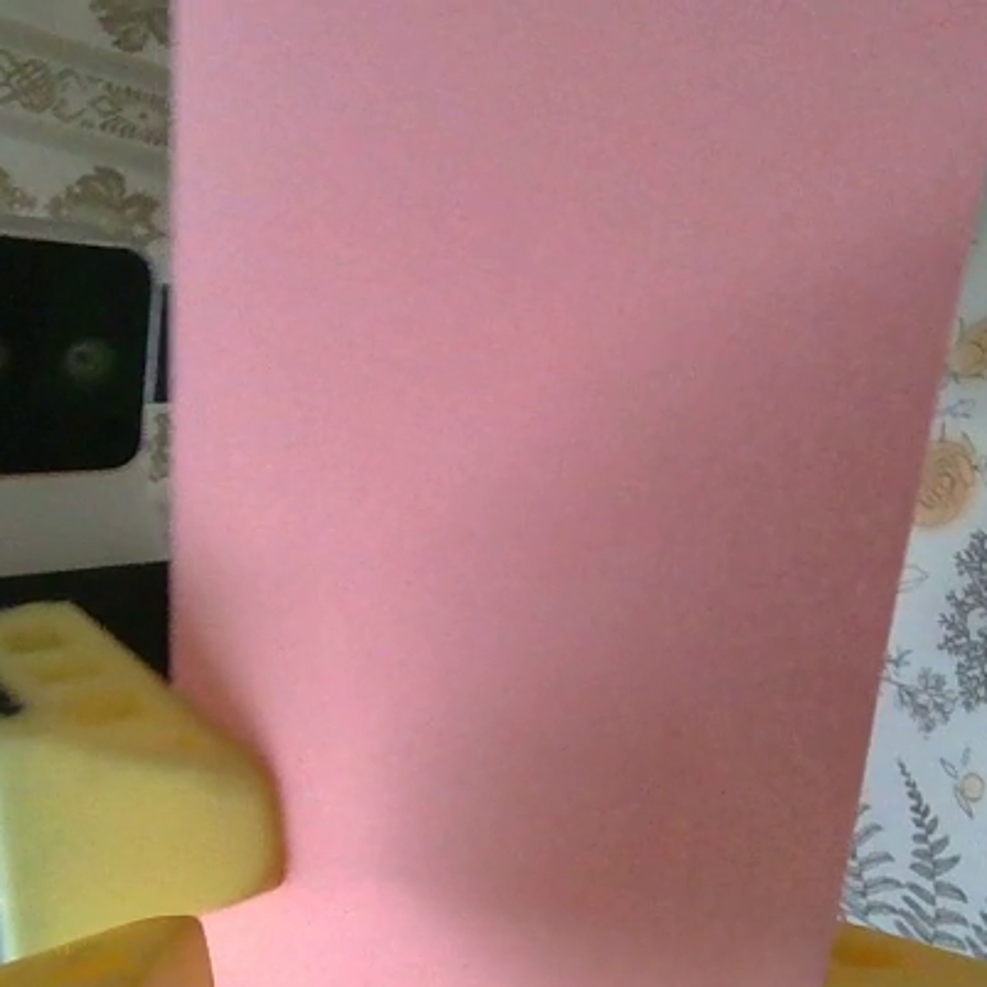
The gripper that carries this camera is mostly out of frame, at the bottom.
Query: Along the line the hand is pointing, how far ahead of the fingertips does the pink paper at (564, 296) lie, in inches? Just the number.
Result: 0.5
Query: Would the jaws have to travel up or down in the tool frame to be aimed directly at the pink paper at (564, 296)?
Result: up
